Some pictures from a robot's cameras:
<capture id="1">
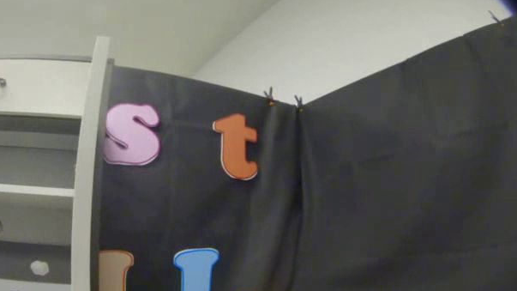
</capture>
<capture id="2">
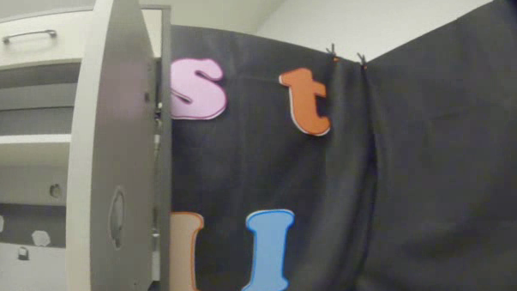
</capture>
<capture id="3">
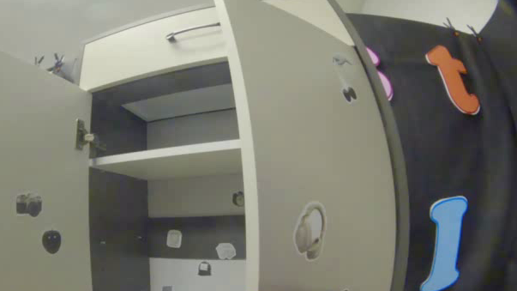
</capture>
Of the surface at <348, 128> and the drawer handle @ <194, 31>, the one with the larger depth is the drawer handle @ <194, 31>.
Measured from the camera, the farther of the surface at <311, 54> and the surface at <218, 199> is the surface at <218, 199>.
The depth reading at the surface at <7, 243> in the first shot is 42.2 centimeters.
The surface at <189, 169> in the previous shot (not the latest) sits 68.6 centimeters from the camera.
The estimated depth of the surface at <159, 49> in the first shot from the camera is 225.8 centimeters.
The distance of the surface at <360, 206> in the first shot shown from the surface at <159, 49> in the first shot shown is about 221.3 centimeters.
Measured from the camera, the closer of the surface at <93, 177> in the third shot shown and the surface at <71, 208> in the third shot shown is the surface at <71, 208> in the third shot shown.
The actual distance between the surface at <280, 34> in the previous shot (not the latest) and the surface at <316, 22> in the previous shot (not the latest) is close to 44.6 centimeters.
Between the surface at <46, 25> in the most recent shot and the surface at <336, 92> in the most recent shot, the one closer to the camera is the surface at <336, 92> in the most recent shot.
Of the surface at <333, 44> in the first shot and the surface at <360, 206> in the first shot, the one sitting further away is the surface at <333, 44> in the first shot.
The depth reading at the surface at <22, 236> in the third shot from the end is 45.5 centimeters.
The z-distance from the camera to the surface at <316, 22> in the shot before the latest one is 170.0 centimeters.
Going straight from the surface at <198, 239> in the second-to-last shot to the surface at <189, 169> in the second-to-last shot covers 20.9 centimeters.
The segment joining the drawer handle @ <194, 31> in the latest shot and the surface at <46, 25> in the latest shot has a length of 155.1 centimeters.
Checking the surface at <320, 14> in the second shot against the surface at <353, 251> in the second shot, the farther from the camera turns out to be the surface at <320, 14> in the second shot.
